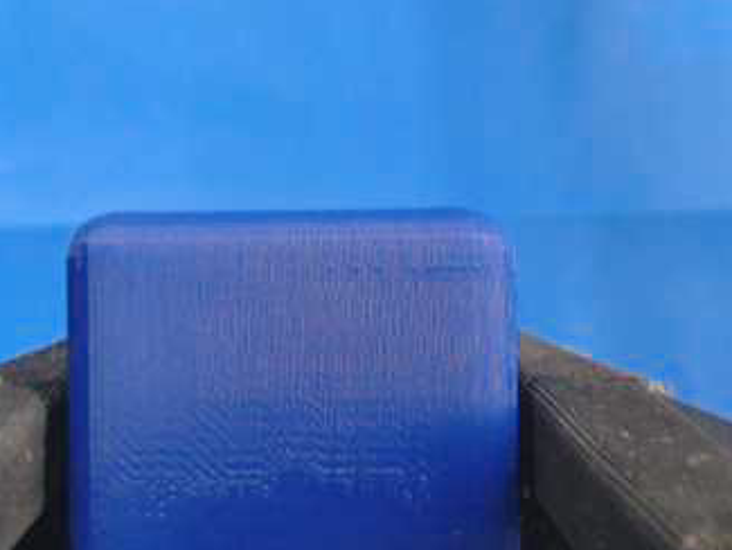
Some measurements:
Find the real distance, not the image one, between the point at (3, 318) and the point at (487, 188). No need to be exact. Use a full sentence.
The point at (487, 188) lies at a distance from the point at (3, 318) of about 14 centimetres.
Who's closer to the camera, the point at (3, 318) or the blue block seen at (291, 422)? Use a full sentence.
Between the point at (3, 318) and the blue block seen at (291, 422), the lens is nearest to the blue block seen at (291, 422).
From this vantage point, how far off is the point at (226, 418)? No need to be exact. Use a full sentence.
The distance between the lens and the point at (226, 418) is 13 centimetres.
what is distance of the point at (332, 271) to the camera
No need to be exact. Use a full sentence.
The distance from the camera to the point at (332, 271) is 14 centimetres.
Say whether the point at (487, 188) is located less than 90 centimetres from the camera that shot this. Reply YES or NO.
YES
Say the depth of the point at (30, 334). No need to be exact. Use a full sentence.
In this image, the depth of the point at (30, 334) is roughly 38 centimetres.
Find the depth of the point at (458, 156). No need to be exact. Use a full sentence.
Looking through the camera, the point at (458, 156) is about 40 centimetres away.
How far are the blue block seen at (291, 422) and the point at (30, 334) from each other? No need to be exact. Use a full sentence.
The distance of the blue block seen at (291, 422) from the point at (30, 334) is about 26 centimetres.
